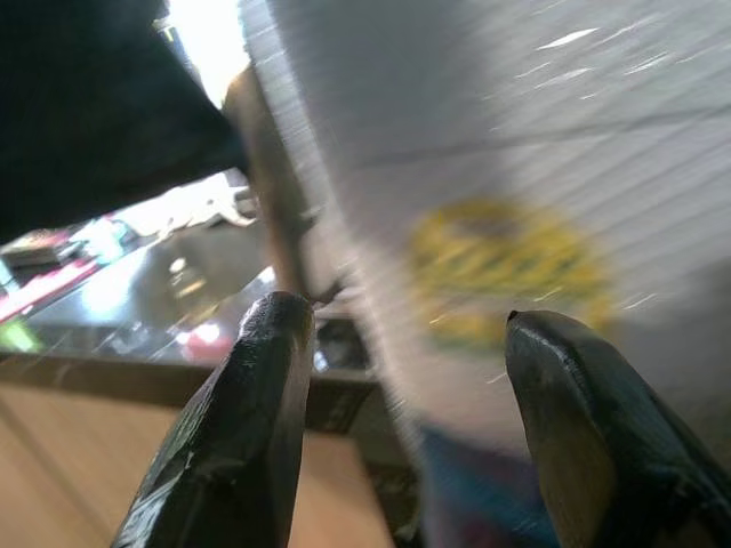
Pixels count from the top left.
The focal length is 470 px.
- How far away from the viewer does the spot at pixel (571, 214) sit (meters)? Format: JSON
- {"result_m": 0.170}
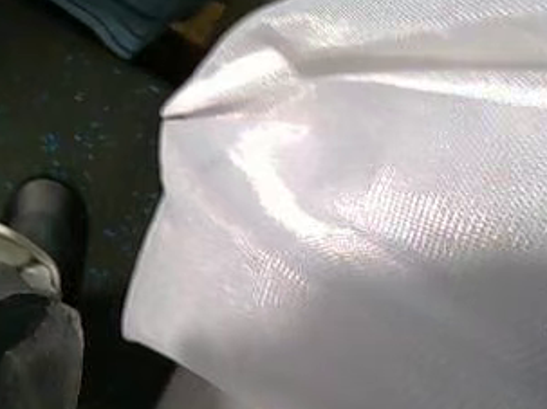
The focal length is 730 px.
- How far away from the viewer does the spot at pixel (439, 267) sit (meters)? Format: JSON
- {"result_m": 0.134}
